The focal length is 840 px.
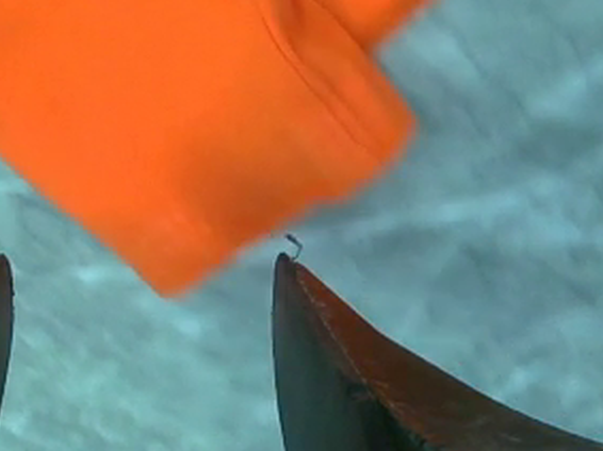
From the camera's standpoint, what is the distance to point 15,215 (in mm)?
217

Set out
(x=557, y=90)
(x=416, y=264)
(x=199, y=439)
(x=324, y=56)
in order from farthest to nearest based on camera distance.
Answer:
(x=199, y=439), (x=416, y=264), (x=557, y=90), (x=324, y=56)

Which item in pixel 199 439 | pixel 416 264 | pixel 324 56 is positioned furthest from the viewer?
pixel 199 439

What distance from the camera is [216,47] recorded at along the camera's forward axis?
18.7 cm

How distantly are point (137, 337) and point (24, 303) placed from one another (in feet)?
0.110

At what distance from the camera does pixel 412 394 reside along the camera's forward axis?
90 mm

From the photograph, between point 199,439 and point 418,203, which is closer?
point 418,203

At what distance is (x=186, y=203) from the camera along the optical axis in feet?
0.666

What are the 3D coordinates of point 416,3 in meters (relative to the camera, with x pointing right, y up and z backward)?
(0.025, 0.050, -0.191)

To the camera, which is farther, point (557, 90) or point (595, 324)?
point (595, 324)

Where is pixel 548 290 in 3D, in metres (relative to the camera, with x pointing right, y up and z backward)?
(0.063, -0.016, -0.231)

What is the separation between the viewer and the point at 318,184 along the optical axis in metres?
0.198

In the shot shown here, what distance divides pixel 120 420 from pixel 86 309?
0.040 m

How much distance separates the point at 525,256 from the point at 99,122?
0.113m

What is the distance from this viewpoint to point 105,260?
0.734 feet

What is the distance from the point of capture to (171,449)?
25.7 cm

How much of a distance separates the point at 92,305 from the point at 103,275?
0.035ft

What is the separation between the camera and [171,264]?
210 mm

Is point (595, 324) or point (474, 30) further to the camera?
point (595, 324)

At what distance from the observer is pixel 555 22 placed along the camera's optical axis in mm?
197

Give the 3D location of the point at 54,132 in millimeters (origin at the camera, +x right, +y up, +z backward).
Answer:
(-60, 23, -197)

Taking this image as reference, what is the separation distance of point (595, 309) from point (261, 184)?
9.8 centimetres

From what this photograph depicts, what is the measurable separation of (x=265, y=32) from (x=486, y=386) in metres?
0.122
